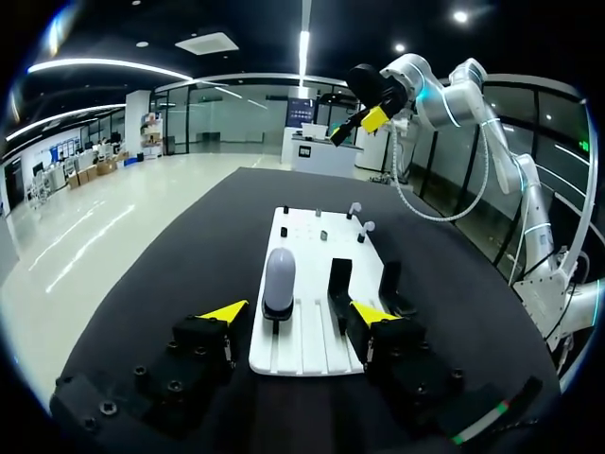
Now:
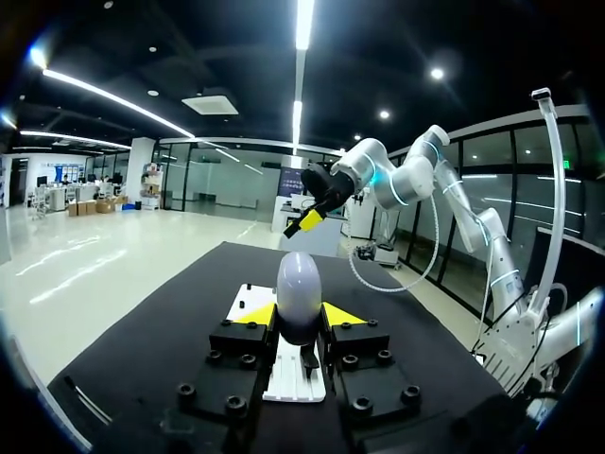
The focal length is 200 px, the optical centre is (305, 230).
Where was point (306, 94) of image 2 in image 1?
[314, 23]
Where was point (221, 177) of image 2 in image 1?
[224, 114]
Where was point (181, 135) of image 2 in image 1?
[177, 80]
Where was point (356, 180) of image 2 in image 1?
[409, 89]
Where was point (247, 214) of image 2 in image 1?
[253, 148]
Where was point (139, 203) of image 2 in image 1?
[141, 155]
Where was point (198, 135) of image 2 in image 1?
[197, 76]
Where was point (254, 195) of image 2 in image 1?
[260, 128]
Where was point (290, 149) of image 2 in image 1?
[297, 81]
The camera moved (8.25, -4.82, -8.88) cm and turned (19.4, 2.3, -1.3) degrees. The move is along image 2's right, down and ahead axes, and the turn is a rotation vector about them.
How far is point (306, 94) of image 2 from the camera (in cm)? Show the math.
Match in image 1: (314, 23)
Lens distortion: too large to triangulate
Depth ≈ 269.0 cm
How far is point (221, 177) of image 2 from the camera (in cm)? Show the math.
Match in image 1: (224, 114)
Lens distortion: too large to triangulate
Depth ≈ 484.0 cm
